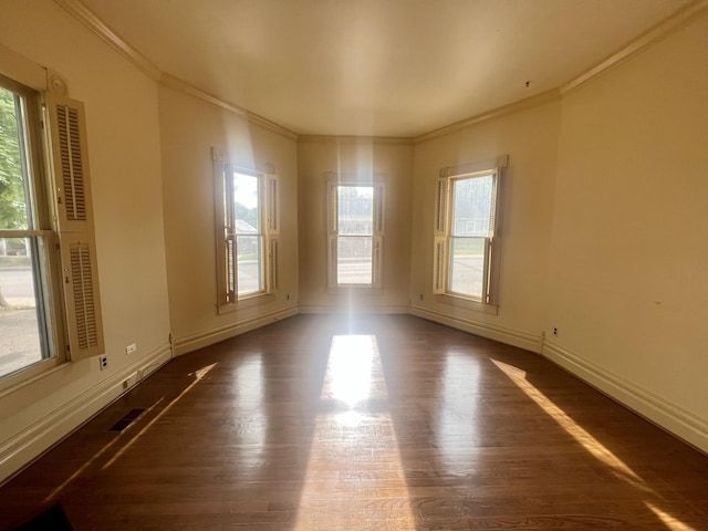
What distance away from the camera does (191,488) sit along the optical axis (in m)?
1.55

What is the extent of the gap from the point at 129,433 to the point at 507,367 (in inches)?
123

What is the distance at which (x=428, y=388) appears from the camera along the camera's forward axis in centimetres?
255

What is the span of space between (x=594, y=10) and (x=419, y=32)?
3.53 ft

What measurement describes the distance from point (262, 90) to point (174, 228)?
5.41 feet

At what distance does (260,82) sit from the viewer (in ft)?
9.48

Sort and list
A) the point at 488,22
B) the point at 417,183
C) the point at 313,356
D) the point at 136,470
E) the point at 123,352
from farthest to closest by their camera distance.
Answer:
the point at 417,183 > the point at 313,356 > the point at 123,352 > the point at 488,22 > the point at 136,470

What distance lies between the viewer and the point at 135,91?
2529mm

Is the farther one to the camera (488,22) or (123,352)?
(123,352)

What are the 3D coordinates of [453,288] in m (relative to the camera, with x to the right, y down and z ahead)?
(1.40, 0.32, 4.27)

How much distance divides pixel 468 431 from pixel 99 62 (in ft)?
12.0

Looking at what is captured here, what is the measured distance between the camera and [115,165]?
2326 millimetres

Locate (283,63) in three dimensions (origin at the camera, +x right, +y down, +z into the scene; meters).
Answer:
(-0.59, -1.70, 2.54)

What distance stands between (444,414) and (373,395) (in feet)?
1.83

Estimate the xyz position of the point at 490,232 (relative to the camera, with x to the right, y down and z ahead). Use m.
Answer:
(1.64, -0.39, 3.63)

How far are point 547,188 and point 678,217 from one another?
1238 mm

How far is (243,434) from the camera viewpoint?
1973mm

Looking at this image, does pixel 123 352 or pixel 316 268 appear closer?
pixel 123 352

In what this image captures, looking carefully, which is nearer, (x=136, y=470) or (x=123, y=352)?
(x=136, y=470)

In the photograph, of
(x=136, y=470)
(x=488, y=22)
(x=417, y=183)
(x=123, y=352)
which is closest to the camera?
(x=136, y=470)

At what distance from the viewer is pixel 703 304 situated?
1.87 m

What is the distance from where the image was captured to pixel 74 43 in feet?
6.47

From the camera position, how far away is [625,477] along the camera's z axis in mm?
1644
